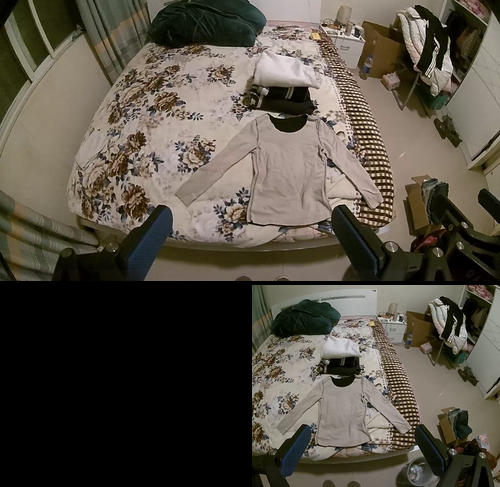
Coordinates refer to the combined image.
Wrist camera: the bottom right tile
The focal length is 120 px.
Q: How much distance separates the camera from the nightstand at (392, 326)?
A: About 221.5 cm.
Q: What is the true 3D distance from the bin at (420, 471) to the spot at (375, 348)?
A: Best guess: 139.2 cm.
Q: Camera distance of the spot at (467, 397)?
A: It's roughly 199.4 cm from the lens.
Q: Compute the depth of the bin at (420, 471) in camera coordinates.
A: The depth is 95.3 cm.
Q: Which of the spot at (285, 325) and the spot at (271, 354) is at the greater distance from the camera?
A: The spot at (285, 325) is further.
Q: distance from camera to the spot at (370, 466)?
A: Roughly 109.1 cm.
